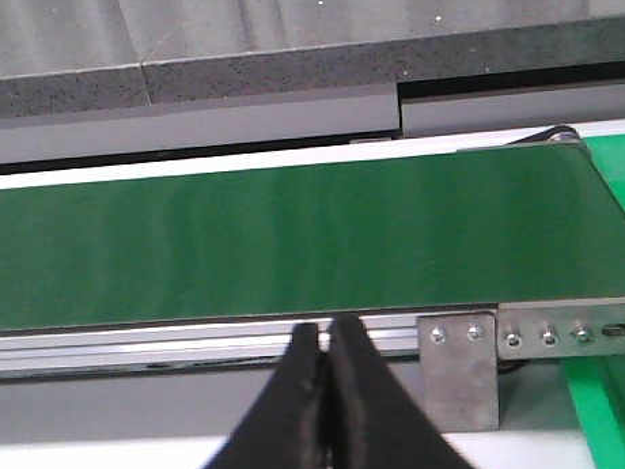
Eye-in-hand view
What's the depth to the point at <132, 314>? Depth: 31.6 cm.
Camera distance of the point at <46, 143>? Somewhere near 62.9 cm.
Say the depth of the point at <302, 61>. It's 56.2 cm away.
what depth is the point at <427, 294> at It's roughly 30.0 cm from the lens.
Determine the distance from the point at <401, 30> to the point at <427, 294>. approx 33.7 cm
